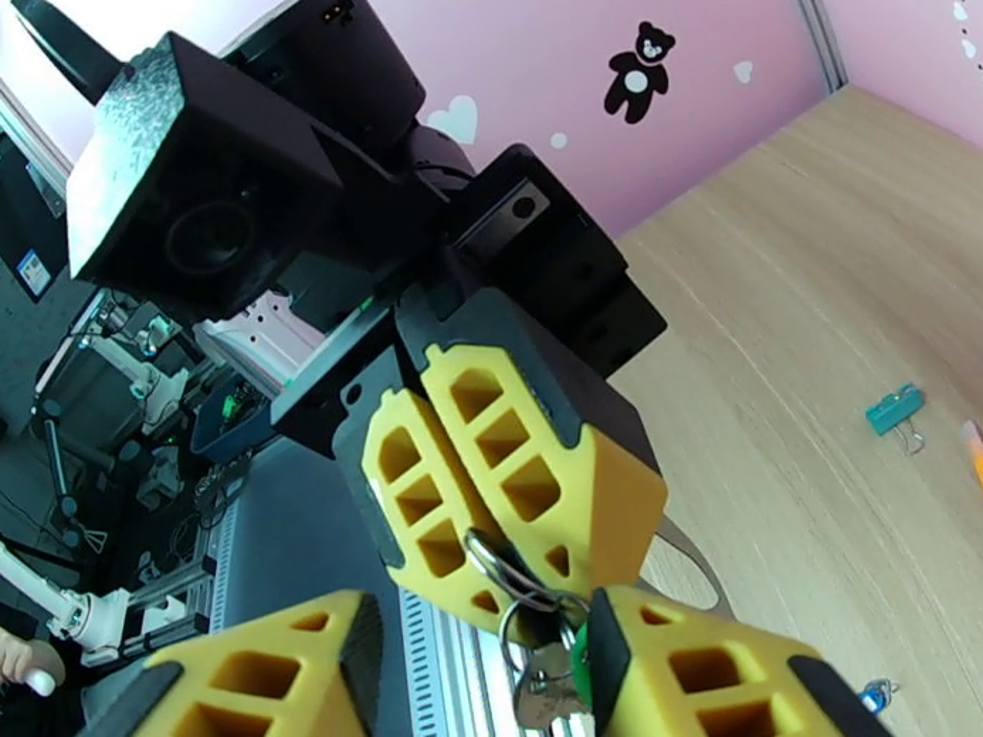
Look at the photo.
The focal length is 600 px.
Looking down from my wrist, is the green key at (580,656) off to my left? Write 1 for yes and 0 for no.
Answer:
0
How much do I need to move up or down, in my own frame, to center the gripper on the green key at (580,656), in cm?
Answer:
Down 1.0 centimeters
